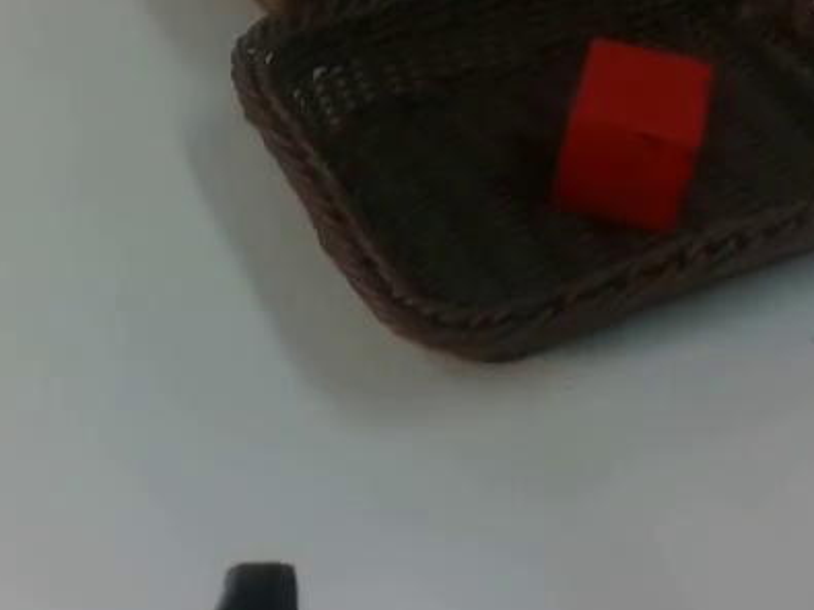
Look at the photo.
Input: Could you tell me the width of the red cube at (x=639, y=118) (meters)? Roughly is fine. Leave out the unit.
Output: 0.05
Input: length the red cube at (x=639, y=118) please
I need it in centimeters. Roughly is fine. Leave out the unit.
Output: 7
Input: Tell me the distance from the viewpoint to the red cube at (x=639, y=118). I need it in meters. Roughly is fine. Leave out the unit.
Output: 0.48
